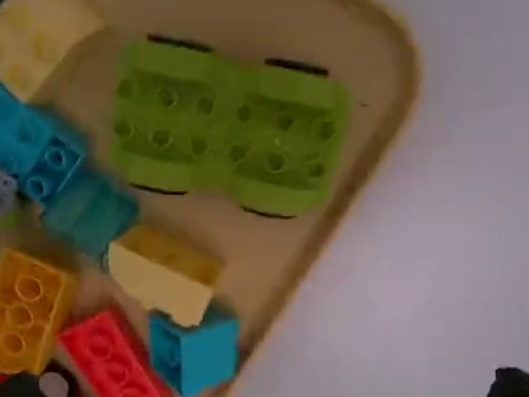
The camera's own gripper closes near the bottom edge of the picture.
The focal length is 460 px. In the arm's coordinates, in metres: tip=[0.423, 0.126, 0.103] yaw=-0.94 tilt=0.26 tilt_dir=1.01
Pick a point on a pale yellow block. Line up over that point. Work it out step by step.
Pale yellow block: at (36, 34)
Where the gripper would land: (294, 243)
Error right in the picture ≈ -0.102 m
Error up in the picture ≈ 0.091 m
Picture right, in the arm's axes = (cos(yaw), sin(yaw)) = (cos(-0.94), sin(-0.94)) = (0.590, -0.808)
Picture up, in the arm's axes = (-sin(yaw), cos(yaw)) = (0.808, 0.590)
Move = error right × picture right + error up × picture up = -0.102 × (0.590, -0.808) + 0.091 × (0.808, 0.590) = (0.013, 0.136) m
Target = tip + move = (0.423, 0.126) + (0.013, 0.136) = (0.436, 0.262) m
Length of the move = √(0.013² + 0.136²) = 0.137 m
Lined up already (within 0.02 m)? 0.137 ≥ 0.02, so no
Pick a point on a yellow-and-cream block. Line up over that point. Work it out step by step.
Yellow-and-cream block: at (167, 272)
Where the gripper would land: (294, 243)
Error right in the picture ≈ -0.051 m
Error up in the picture ≈ -0.006 m
Picture right, in the arm's axes = (cos(yaw), sin(yaw)) = (cos(-0.94), sin(-0.94)) = (0.590, -0.808)
Picture up, in the arm's axes = (-sin(yaw), cos(yaw)) = (0.808, 0.590)
Move = error right × picture right + error up × picture up = -0.051 × (0.590, -0.808) + (-0.006) × (0.808, 0.590) = (-0.035, 0.038) m
Target = tip + move = (0.423, 0.126) + (-0.035, 0.038) = (0.388, 0.164) m
Length of the move = √((-0.035)² + 0.038²) = 0.052 m
Lined up already (within 0.02 m)? 0.052 ≥ 0.02, so no
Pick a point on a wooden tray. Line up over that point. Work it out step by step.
Wooden tray: at (406, 50)
Where the gripper would land: (294, 243)
Error right in the picture ≈ 0.046 m
Error up in the picture ≈ 0.084 m
Picture right, in the arm's axes = (cos(yaw), sin(yaw)) = (cos(-0.94), sin(-0.94)) = (0.590, -0.808)
Picture up, in the arm's axes = (-sin(yaw), cos(yaw)) = (0.808, 0.590)
Move = error right × picture right + error up × picture up = 0.046 × (0.590, -0.808) + 0.084 × (0.808, 0.590) = (0.095, 0.012) m
Target = tip + move = (0.423, 0.126) + (0.095, 0.012) = (0.518, 0.138) m
Length of the move = √(0.095² + 0.012²) = 0.096 m
Lined up already (within 0.02 m)? 0.096 ≥ 0.02, so no
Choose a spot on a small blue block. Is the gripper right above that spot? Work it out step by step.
Small blue block: at (194, 351)
Where the gripper would land: (294, 243)
Error right in the picture ≈ -0.044 m
Error up in the picture ≈ -0.045 m
Picture right, in the arm's axes = (cos(yaw), sin(yaw)) = (cos(-0.94), sin(-0.94)) = (0.590, -0.808)
Picture up, in the arm's axes = (-sin(yaw), cos(yaw)) = (0.808, 0.590)
Move = error right × picture right + error up × picture up = -0.044 × (0.590, -0.808) + (-0.045) × (0.808, 0.590) = (-0.062, 0.009) m
Target = tip + move = (0.423, 0.126) + (-0.062, 0.009) = (0.361, 0.135) m
Length of the move = √((-0.062)² + 0.009²) = 0.063 m
Lined up (within 0.02 m)? 0.063 ≥ 0.02, so no
